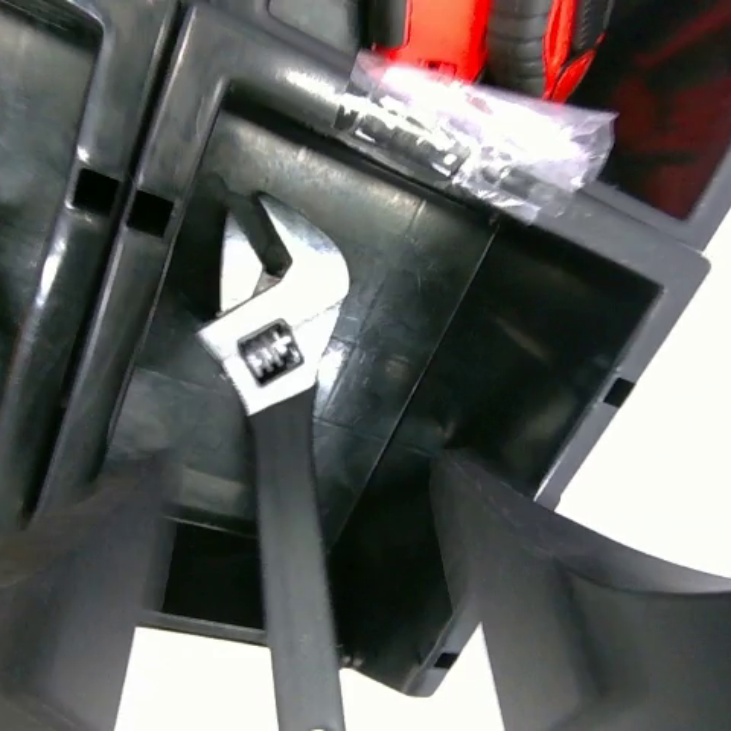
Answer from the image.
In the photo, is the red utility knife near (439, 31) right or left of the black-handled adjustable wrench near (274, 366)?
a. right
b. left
a.

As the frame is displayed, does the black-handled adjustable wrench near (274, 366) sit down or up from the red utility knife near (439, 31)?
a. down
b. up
a.

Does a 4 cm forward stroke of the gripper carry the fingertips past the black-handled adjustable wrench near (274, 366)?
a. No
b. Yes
b.

